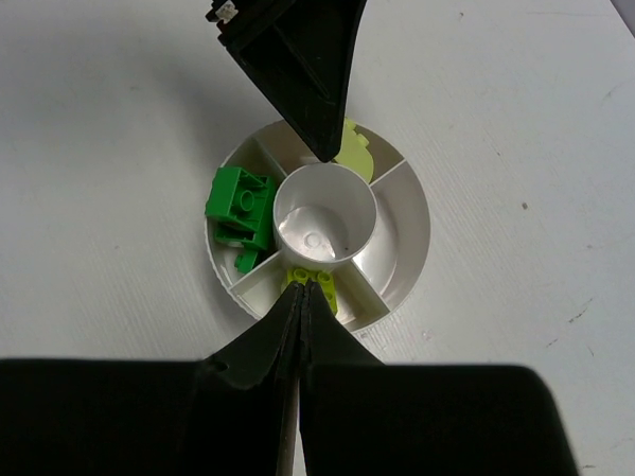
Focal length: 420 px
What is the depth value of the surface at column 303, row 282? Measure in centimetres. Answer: Around 26.9 cm
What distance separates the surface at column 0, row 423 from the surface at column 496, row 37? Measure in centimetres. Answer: Around 49.6 cm
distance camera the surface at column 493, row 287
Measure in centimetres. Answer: Around 37.1 cm
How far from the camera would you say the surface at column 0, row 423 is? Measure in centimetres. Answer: Around 3.1 cm
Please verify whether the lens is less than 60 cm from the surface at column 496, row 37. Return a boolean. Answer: True
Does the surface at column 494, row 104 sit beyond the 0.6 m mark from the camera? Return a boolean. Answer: False
